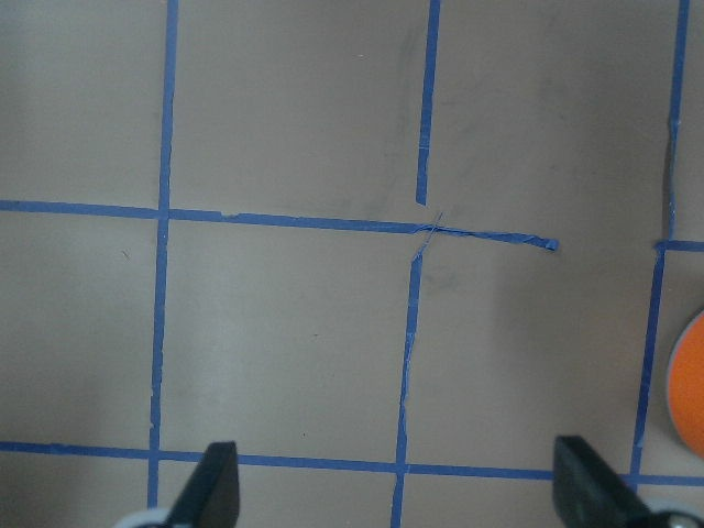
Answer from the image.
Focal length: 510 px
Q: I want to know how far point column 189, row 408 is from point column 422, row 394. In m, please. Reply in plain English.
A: Just about 0.230 m.
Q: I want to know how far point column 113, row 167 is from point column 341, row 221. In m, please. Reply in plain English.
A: Just about 0.220 m.
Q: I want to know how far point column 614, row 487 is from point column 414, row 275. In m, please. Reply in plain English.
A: Just about 0.382 m.
